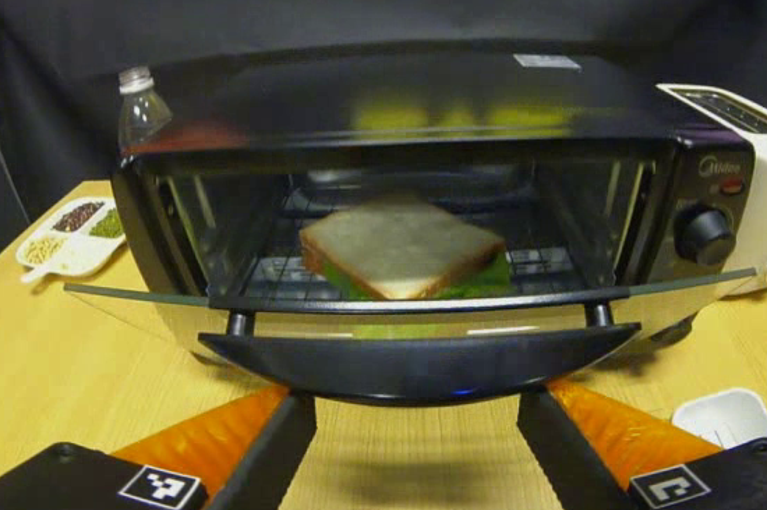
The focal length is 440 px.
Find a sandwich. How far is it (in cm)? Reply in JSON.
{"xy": [393, 250], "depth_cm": 27.2}
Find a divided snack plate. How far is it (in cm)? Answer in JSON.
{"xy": [66, 250], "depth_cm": 36.9}
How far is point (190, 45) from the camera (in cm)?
52.1
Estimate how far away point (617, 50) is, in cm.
56.3
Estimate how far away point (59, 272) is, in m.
0.341
